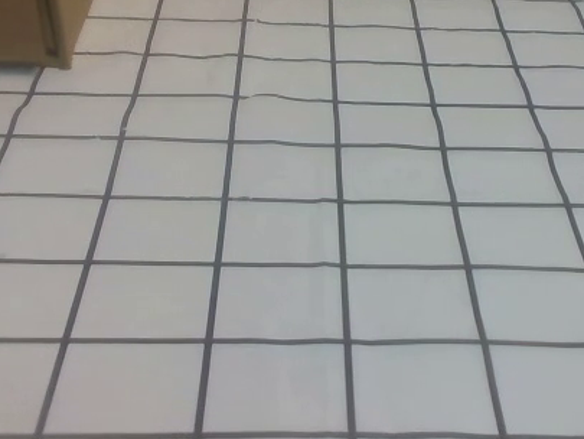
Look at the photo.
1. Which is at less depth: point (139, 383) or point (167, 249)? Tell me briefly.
Point (139, 383), it seems.
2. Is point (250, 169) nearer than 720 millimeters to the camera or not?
Yes.
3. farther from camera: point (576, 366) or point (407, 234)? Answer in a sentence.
Point (407, 234) is the more distant one.
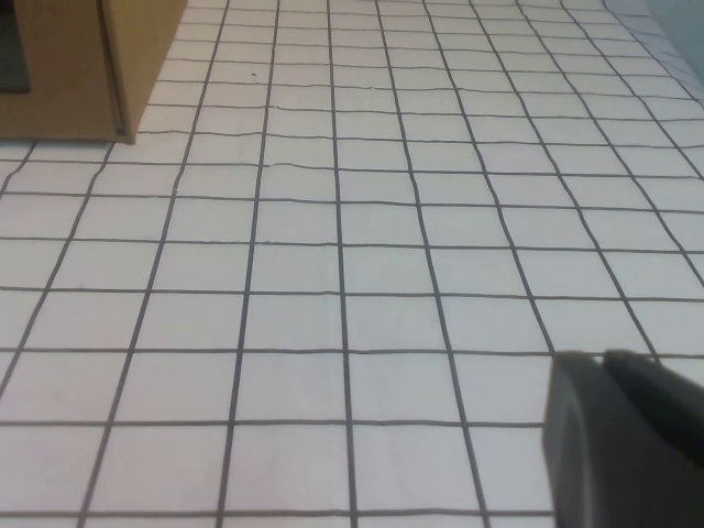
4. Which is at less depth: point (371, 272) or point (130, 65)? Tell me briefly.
Point (371, 272), it seems.
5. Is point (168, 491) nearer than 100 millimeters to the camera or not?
No.
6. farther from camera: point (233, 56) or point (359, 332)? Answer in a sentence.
Point (233, 56) is the more distant one.
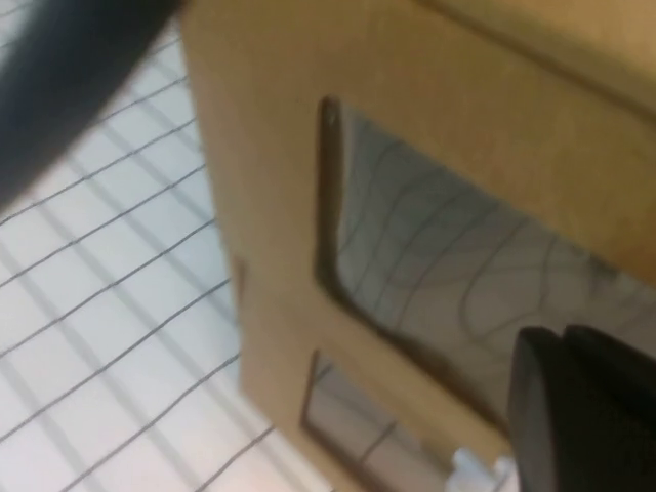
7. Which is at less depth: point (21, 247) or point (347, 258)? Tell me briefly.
Point (347, 258), it seems.
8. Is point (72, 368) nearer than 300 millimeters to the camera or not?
No.
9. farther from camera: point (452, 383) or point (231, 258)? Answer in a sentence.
Point (231, 258) is the more distant one.
